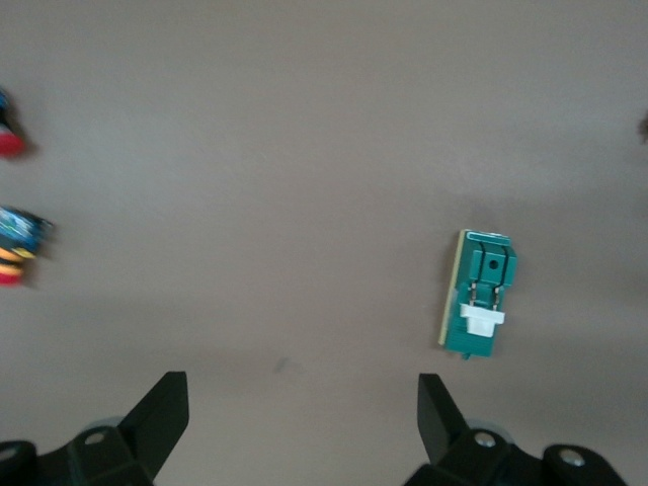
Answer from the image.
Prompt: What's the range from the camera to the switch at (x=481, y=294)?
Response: 36.9 centimetres.

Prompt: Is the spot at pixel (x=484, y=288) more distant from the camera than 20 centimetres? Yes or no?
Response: Yes.

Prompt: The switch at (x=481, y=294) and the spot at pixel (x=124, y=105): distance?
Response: 40.9 centimetres.

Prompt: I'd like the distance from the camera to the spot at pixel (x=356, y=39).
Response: 40.6 centimetres.

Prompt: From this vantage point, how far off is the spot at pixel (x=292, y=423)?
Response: 41.2 centimetres.

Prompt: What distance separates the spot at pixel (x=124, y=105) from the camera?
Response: 40.9 centimetres.

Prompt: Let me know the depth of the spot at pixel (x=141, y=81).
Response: 40.9 centimetres.

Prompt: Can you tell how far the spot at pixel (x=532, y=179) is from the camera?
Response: 40.6 centimetres.

